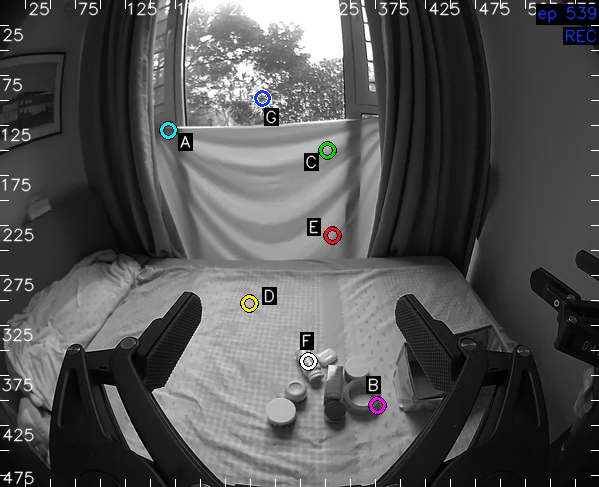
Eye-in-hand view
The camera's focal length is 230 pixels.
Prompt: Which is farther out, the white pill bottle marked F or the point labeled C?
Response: the point labeled C

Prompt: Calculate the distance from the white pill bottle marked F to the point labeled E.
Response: 800 mm

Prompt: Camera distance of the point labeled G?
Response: 1010 mm

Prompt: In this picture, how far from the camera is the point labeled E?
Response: 1261 mm

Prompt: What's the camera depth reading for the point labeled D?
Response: 815 mm

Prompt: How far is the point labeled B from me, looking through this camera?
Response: 437 mm

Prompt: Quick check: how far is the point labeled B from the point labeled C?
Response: 1051 mm

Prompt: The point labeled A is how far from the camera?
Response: 1034 mm

